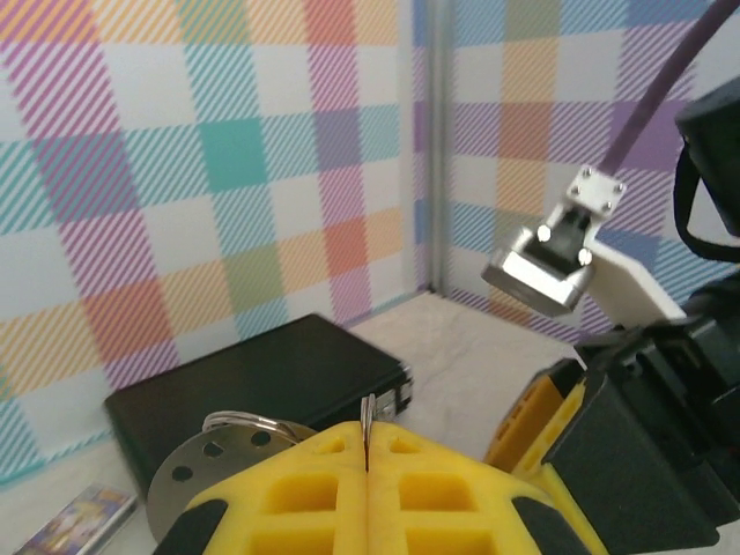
Camera distance of pixel (734,360), in mm? Roughly is fine.
=> 147
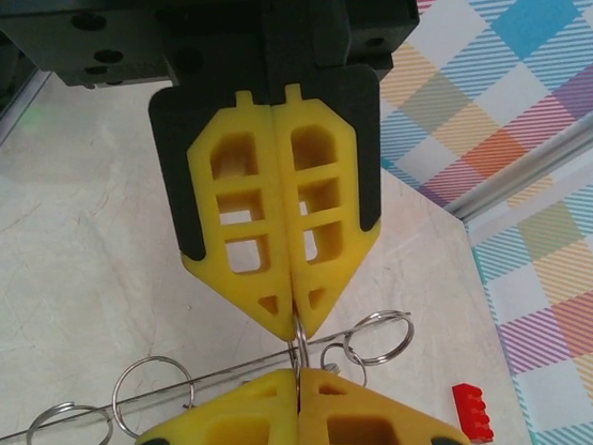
Camera distance of pixel (518,108), in mm? Roughly is fine.
=> 711
